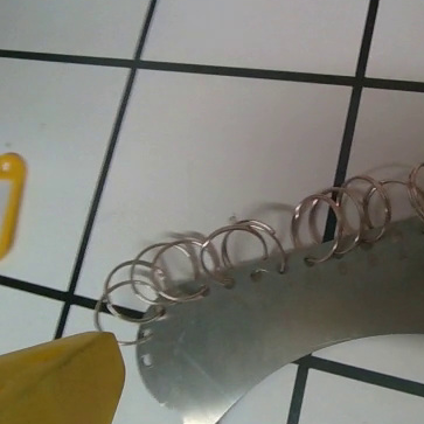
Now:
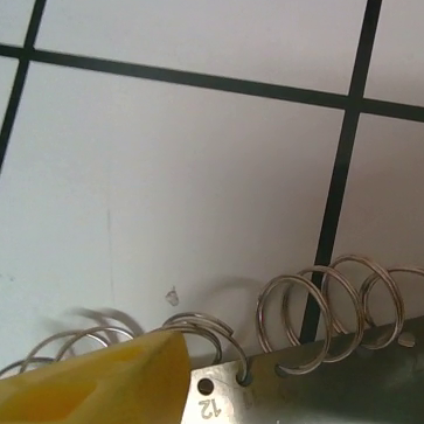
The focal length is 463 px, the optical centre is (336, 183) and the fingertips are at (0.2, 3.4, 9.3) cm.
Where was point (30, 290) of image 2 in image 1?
[135, 221]
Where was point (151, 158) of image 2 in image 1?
[218, 126]
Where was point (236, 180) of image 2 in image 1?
[277, 136]
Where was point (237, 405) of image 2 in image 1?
[278, 287]
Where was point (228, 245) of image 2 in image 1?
[271, 180]
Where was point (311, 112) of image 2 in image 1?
[329, 89]
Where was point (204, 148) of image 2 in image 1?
[254, 117]
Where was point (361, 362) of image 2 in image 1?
[363, 251]
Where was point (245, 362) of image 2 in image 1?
[284, 257]
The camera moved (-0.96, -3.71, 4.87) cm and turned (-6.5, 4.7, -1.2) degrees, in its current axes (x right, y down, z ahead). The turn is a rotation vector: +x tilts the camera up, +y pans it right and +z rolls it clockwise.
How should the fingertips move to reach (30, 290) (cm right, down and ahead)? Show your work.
Same point in image 1: (135, 221)
Lens distortion: small
Without the rotation = (135, 221) rotated by (6.5, -4.7, 1.2) degrees = (88, 164)
Shift in y = 164 - 290 = -126 px
Pixels from centre = 164 - 183 = -19 px
Depth = (focal length × move down - pixels from centre × move ahead) / shift = (463 × (-3.71) - (-19) × 4.87) / (-126) = (-1717.73 - (-92.53)) / (-126) = -1625.2 / (-126) = 12.9 cm
Right of the camera = (x - centre x) × depth / focal length = (30 - 336) × 12.9 / 463 = -8.5 cm
Down from the camera = (y - centre y) × depth / focal length = (290 - 183) × 12.9 / 463 = 3.0 cm
Offset = (right, down, depth) - fingertips = (-8.5, 3.0, 12.9) - (0.2, 3.4, 9.3) = (-8.7, -0.4, 3.6) cm
Would the fingertips close on that exact spot? no
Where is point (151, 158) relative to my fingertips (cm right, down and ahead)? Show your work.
Same point in image 1: (218, 126)
Lens distortion: small
Without the rotation = (218, 126) rotated by (6.5, -4.7, 1.2) degrees = (175, 67)
Shift in y = 67 - 158 = -91 px
Pixels from centre = 67 - 183 = -116 px
Depth = (focal length × move down - pixels from centre × move ahead) / shift = (463 × (-3.71) - (-116) × 4.87) / (-91) = (-1717.73 - (-564.92)) / (-91) = -1152.81 / (-91) = 12.7 cm
Right of the camera = (x - centre x) × depth / focal length = (151 - 336) × 12.7 / 463 = -5.1 cm
Down from the camera = (y - centre y) × depth / focal length = (158 - 183) × 12.7 / 463 = -0.7 cm
Offset = (right, down, depth) - fingertips = (-5.1, -0.7, 12.7) - (0.2, 3.4, 9.3) = (-5.3, -4.1, 3.4) cm
Would the fingertips close on that exact spot? no
